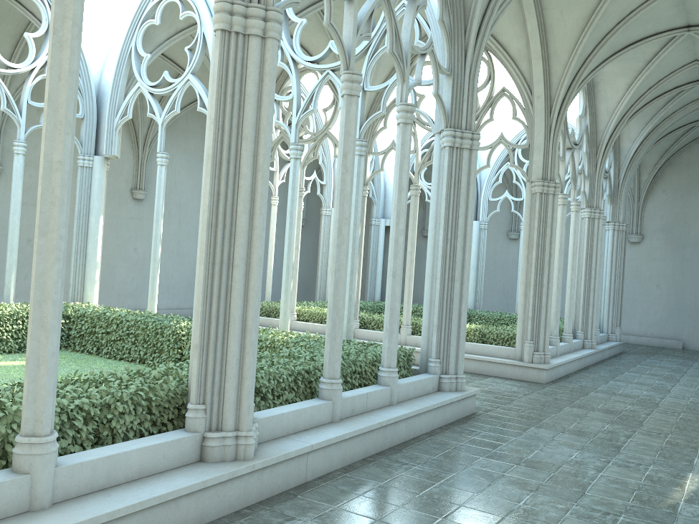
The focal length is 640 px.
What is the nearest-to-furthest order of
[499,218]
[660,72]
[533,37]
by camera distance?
[533,37] < [660,72] < [499,218]

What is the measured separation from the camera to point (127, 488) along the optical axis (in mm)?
4345

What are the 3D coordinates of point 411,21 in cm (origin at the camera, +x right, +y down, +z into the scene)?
(77, -301, 796)

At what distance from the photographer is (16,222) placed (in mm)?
12349

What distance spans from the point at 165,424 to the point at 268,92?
2936mm

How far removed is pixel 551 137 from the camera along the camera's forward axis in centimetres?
1303

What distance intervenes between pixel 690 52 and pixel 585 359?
7816mm

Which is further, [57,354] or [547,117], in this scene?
[547,117]

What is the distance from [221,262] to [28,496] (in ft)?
7.00

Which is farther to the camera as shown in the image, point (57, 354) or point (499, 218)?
point (499, 218)

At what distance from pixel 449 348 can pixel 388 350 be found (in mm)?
1592

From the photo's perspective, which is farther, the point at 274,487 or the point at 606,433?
the point at 606,433

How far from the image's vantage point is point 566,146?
15.1 m

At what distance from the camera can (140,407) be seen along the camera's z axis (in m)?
5.07

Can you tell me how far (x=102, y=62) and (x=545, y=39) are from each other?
31.7ft

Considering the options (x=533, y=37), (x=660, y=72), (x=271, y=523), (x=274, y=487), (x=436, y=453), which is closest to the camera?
(x=271, y=523)

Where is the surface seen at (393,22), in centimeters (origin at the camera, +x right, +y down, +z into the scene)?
(52, -285, 759)

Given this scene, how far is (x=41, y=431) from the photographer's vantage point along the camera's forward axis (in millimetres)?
3895

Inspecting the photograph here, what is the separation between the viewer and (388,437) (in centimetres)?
711

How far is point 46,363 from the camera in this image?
3.91m

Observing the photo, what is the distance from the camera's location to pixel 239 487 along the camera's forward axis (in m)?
5.02

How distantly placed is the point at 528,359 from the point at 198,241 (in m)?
9.14

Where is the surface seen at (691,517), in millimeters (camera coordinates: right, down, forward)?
(2999, 2239, 5585)
